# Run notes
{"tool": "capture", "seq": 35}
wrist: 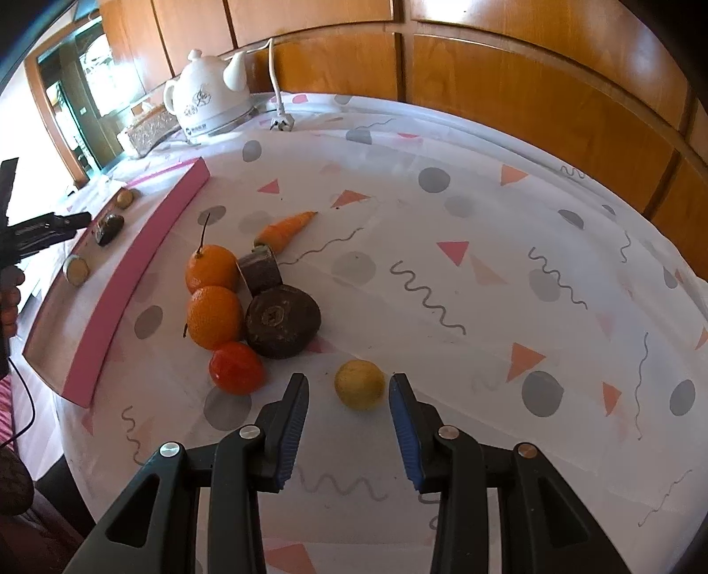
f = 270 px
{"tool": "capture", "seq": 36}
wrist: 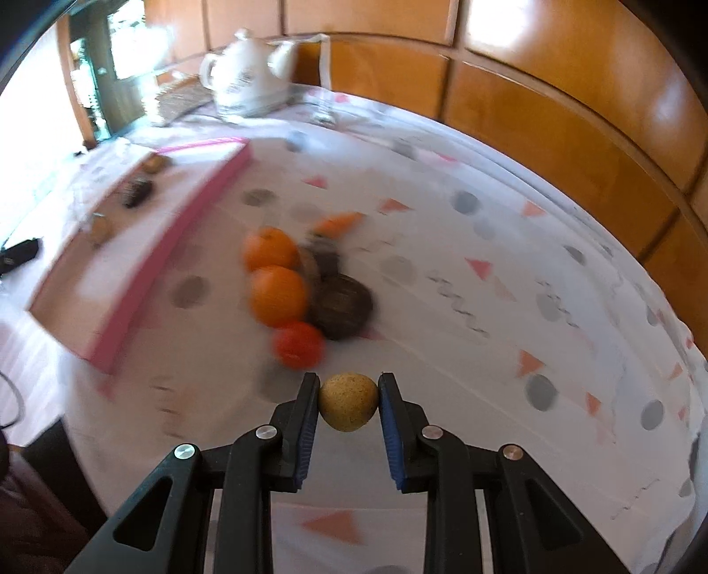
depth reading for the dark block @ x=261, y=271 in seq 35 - 15.9 cm
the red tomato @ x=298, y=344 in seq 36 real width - 3.1 cm
